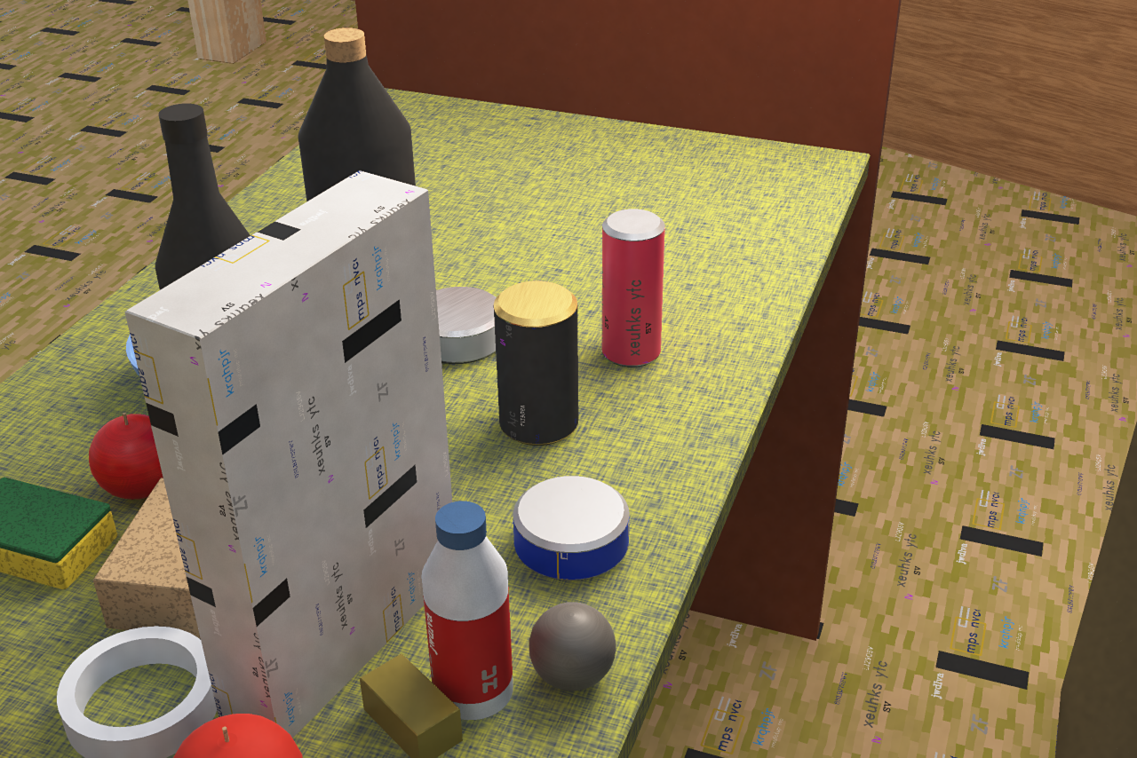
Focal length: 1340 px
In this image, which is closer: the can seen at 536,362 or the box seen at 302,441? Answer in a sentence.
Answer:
Between the can seen at 536,362 and the box seen at 302,441, the one more in the foreground is the box.
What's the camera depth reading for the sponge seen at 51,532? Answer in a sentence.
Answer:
In camera coordinates, the sponge seen at 51,532 has a depth of 96.7 cm.
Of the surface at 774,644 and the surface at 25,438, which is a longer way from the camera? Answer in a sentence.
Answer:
Between the surface at 25,438 and the surface at 774,644, the one that lies farther from the camera is the surface at 774,644.
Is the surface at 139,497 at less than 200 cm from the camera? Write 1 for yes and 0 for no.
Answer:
1
